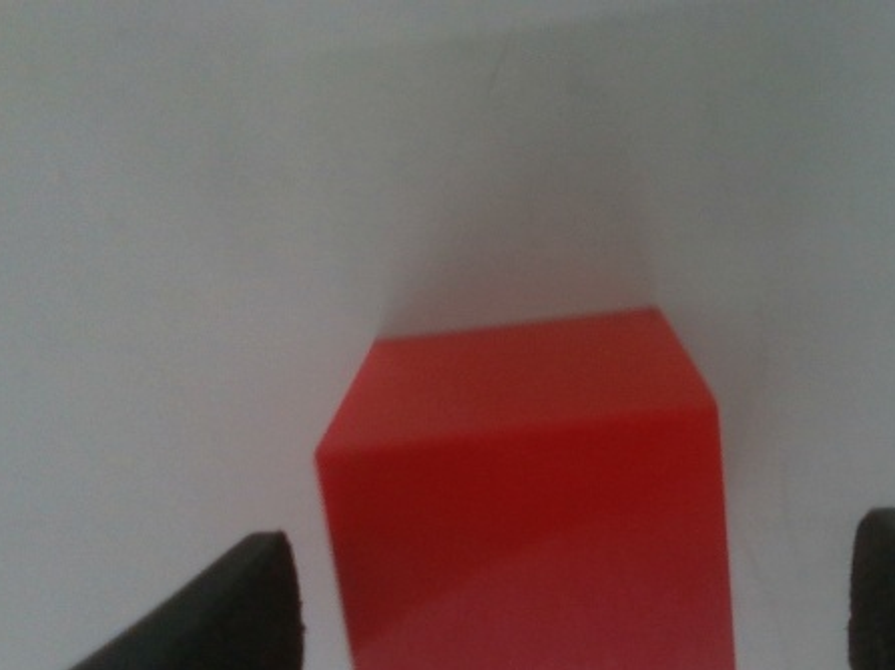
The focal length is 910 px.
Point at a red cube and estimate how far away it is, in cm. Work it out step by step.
Pixel: (522, 510)
Edge pixels: (331, 537), (723, 512)
Size in the image = √((723 − 331)² + (537 − 512)²) = 393 px
Actual size ≈ 4.9 cm
Distance = focal length × actual size / size in the image = 910 × 4.9 / 393 = 11.3 cm
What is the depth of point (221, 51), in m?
0.15
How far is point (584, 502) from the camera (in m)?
0.11
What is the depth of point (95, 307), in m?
0.16
